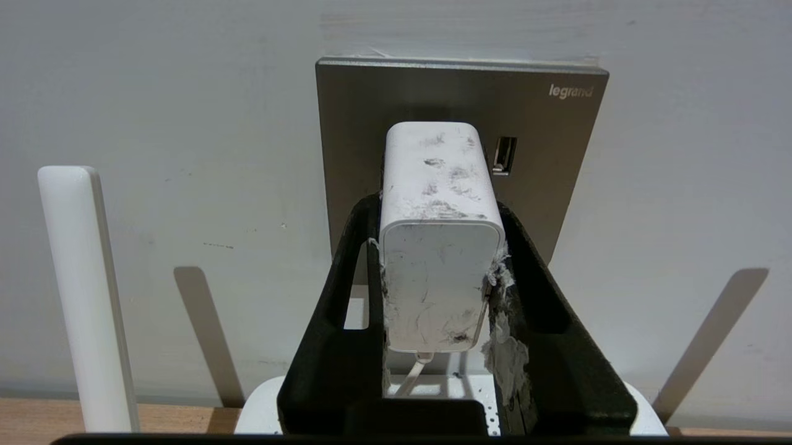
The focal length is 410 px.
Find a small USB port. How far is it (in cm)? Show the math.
Position in the image: (504, 154)
Endpoints: (500, 175), (508, 136)
Apparent span = √((508 - 500)² + (175 - 136)²) = 40 px
Actual span ≈ 1.3 cm
Depth = focal length · actual span / apparent span = 410 · 1.3 / 40 = 13.3 cm
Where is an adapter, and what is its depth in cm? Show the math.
Position in the image: (435, 246)
Endpoints: (378, 249), (504, 249)
Apparent span = 504 - 378 = 126 px
Actual span ≈ 3.1 cm
Depth = focal length · actual span / apparent span = 410 · 3.1 / 126 = 10.1 cm
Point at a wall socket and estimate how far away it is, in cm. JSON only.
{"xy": [544, 142], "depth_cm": 13.4}
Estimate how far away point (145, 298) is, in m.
0.18
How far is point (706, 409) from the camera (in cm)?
21.9
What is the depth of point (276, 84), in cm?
13.2
